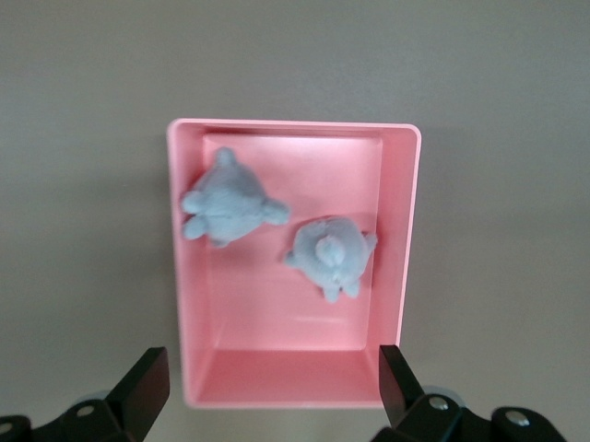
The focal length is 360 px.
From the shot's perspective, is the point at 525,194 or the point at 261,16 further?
the point at 525,194

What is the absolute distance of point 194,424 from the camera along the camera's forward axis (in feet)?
1.757

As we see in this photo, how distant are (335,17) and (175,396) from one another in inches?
21.64

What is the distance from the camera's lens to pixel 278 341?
0.501 meters

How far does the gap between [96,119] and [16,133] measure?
98 mm

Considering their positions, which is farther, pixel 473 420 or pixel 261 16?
pixel 261 16

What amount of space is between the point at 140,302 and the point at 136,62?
304mm

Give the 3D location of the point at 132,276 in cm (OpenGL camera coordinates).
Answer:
(-21.9, -7.2, -47.1)

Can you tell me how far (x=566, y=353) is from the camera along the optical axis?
51.8cm

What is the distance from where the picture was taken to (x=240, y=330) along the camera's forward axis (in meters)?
0.495

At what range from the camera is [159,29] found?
398mm

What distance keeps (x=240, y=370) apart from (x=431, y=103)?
1.352ft

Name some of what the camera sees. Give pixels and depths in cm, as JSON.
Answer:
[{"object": "pink bin", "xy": [263, 308], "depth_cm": 48.8}]

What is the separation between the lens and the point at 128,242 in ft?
1.506

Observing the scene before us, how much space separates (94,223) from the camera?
452mm

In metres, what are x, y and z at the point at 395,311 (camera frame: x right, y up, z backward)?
(0.110, -0.100, -0.398)

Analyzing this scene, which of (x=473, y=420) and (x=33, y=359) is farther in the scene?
(x=33, y=359)

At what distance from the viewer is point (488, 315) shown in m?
0.500
